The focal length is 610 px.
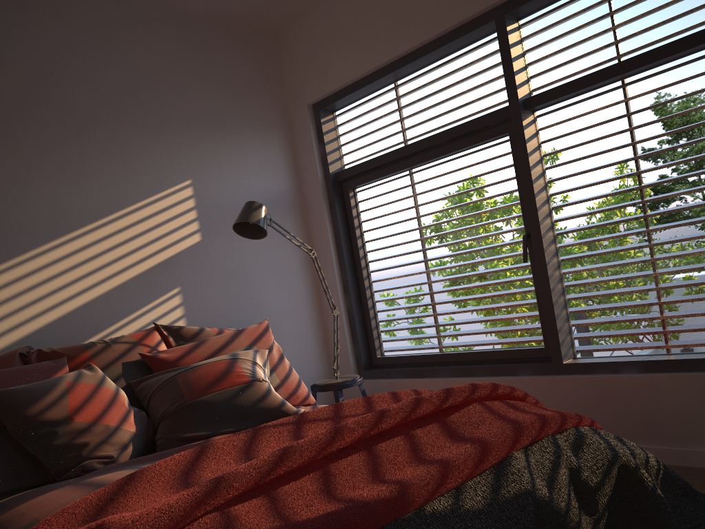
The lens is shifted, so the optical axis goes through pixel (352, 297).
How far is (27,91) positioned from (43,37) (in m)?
0.33

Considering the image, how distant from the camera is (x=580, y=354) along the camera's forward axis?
3.21 meters

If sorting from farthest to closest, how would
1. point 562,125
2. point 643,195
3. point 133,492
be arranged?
point 562,125 > point 643,195 > point 133,492

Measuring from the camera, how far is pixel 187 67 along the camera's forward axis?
12.5 feet

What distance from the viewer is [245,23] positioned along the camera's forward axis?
4.08m

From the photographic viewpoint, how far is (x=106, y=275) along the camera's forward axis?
331cm

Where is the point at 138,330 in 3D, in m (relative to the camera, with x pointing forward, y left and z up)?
(3.40, 1.19, -0.18)

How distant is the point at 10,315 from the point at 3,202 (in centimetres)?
55

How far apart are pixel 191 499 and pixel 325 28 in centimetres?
343

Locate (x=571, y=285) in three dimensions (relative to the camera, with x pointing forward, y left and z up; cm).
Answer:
(320, -115, 7)

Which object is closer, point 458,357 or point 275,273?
point 458,357

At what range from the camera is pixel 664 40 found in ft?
8.98

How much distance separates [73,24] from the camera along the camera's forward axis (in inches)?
131

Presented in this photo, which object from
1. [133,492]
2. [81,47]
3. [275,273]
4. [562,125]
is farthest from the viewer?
[275,273]

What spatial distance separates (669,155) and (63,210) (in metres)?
2.99

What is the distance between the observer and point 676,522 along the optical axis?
204 centimetres

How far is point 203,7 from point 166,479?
315cm

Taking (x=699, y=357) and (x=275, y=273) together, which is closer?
(x=699, y=357)

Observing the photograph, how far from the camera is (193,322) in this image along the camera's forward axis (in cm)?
363

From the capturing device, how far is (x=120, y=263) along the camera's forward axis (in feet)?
11.1

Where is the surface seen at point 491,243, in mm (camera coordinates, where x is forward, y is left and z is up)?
(3501, -801, 313)

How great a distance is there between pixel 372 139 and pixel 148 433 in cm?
243

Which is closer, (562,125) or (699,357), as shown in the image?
(699,357)
